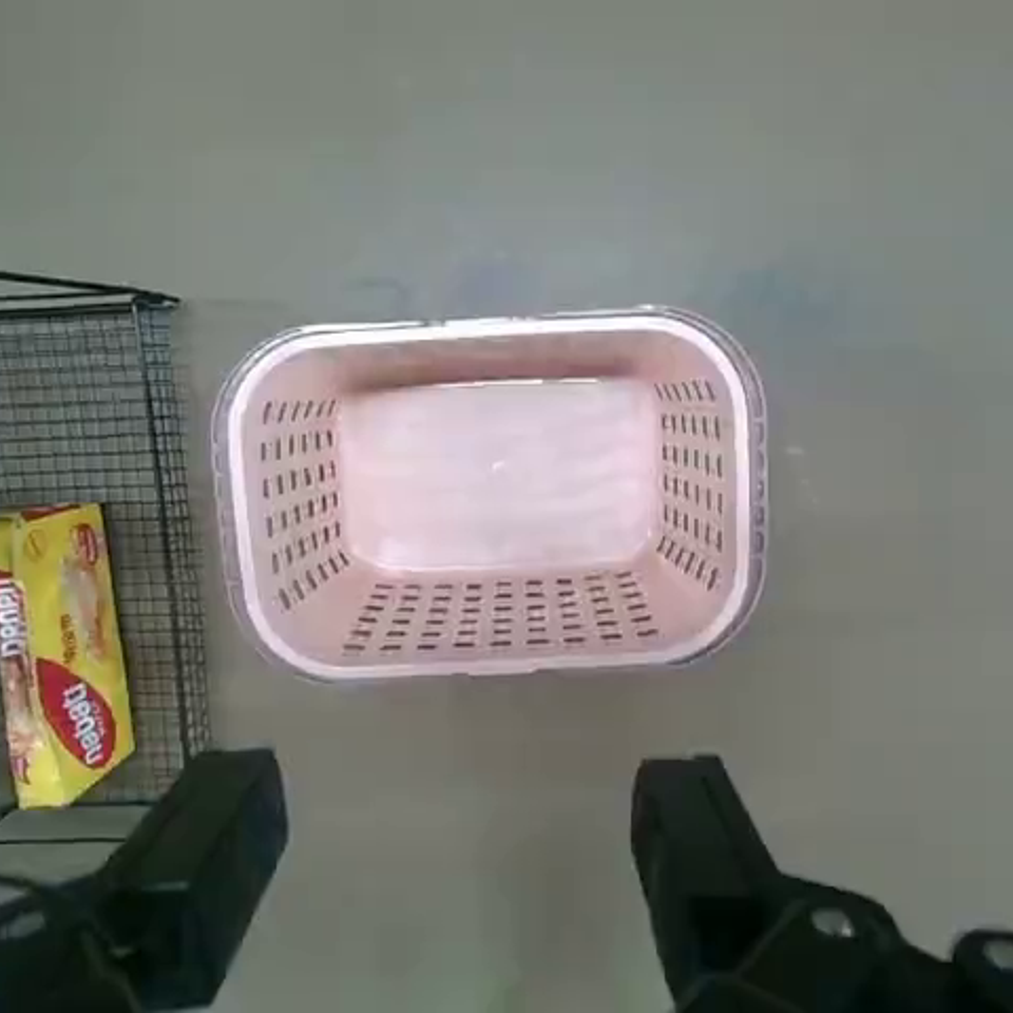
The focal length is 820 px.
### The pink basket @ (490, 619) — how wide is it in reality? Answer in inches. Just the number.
7.7

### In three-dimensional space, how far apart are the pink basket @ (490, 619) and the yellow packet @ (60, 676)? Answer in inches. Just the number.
12.0

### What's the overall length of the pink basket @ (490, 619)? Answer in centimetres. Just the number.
30.1

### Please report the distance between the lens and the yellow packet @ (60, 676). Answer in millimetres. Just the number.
563

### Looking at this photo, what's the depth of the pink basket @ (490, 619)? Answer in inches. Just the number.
21.1

